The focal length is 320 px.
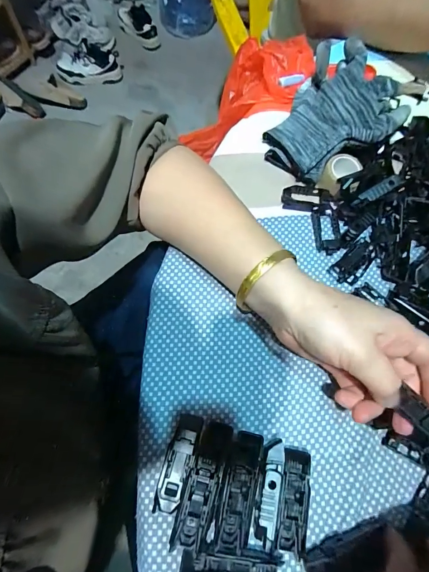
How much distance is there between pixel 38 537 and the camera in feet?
0.735

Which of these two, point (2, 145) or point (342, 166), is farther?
point (342, 166)

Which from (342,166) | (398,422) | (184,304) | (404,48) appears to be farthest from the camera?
(404,48)

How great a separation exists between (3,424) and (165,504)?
12.8cm

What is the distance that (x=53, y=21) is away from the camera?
5.727ft

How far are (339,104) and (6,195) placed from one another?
0.323m

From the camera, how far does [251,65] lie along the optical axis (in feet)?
1.461

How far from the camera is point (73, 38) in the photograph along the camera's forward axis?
1785mm

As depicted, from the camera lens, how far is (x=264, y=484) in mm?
205

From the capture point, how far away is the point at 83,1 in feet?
6.347

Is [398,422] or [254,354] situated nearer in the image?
[398,422]

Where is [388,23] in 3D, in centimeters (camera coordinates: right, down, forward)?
(21.9, -32.3, 41.7)

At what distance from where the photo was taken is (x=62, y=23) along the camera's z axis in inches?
68.96

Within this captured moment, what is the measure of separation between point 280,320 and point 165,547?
0.572ft

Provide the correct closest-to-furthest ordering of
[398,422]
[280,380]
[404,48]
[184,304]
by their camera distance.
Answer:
[398,422] < [280,380] < [184,304] < [404,48]

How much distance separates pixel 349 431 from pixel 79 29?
2220mm

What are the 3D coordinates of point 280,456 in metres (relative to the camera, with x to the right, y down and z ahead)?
(0.047, 0.121, 0.214)

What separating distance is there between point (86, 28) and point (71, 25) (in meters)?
0.069

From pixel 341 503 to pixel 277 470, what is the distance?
0.193ft

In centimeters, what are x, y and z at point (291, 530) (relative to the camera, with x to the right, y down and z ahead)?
(5.4, 17.2, 20.8)

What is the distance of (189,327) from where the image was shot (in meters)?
0.274

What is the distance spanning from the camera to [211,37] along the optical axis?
5.971 feet
